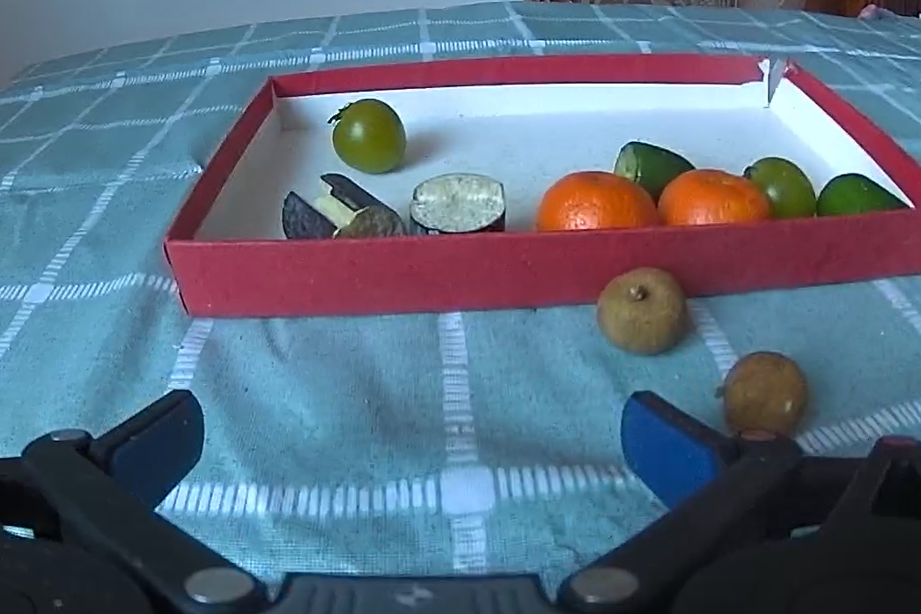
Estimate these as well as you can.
- If the brown fruit at (640,305) were pushed toward the left edge of the photo, would it get horizontally farther from the green tomato at (371,142)?
= no
- If a scanner read this picture from top to bottom, which of the green tomato at (371,142) or the brown fruit at (640,305) would get scanned first?
= the green tomato
- Sliding the green tomato at (371,142) toward the brown fruit at (640,305)? Push it left or right, as the camera sees it?
= right
